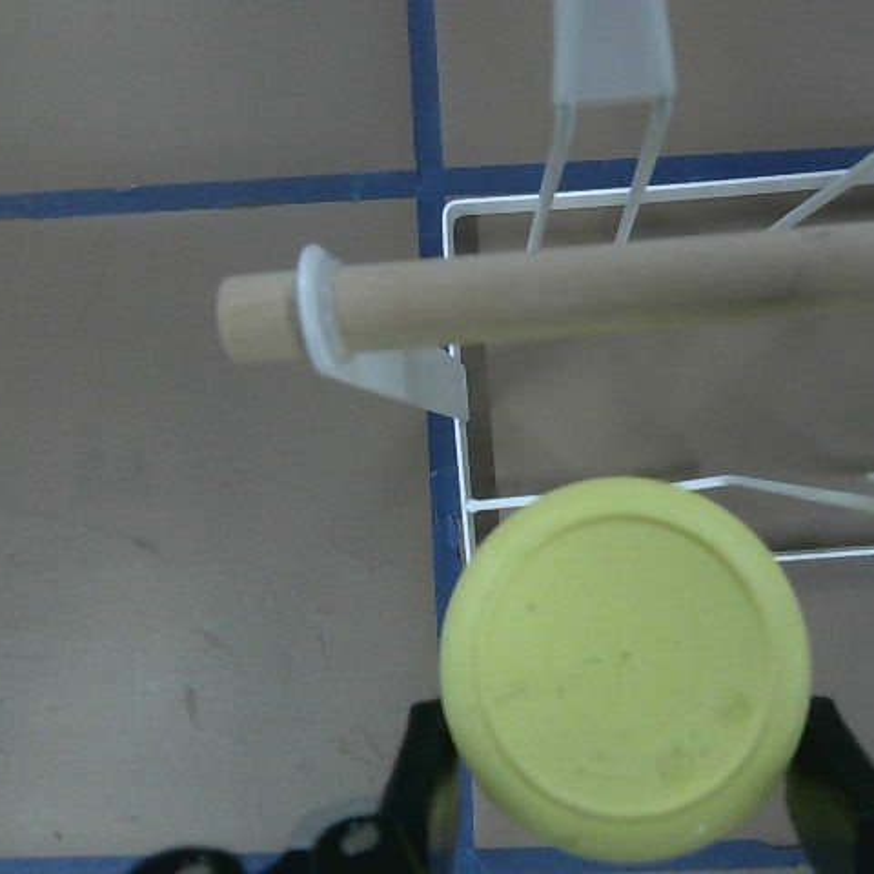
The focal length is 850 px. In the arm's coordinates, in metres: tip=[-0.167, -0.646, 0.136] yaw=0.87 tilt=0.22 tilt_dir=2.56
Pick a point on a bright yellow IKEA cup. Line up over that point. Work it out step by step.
Bright yellow IKEA cup: at (623, 641)
Where the gripper would land: (619, 741)
Offset right in the picture ≈ 0.000 m
Offset up in the picture ≈ 0.022 m
Picture right, in the arm's axes = (cos(yaw), sin(yaw)) = (cos(0.87), sin(0.87)) = (0.645, 0.764)
Picture up, in the arm's axes = (-sin(yaw), cos(yaw)) = (-0.764, 0.645)
Move = offset right · picture right + offset up · picture up = 0.000 · (0.645, 0.764) + 0.022 · (-0.764, 0.645) = (-0.017, 0.014) m
Target = tip + move = (-0.167, -0.646) + (-0.017, 0.014) = (-0.184, -0.632) m
Distance to move = √((-0.017)² + 0.014²) = 0.022 m
Lined up before moving (within 0.02 m)? 0.022 ≥ 0.02, so no
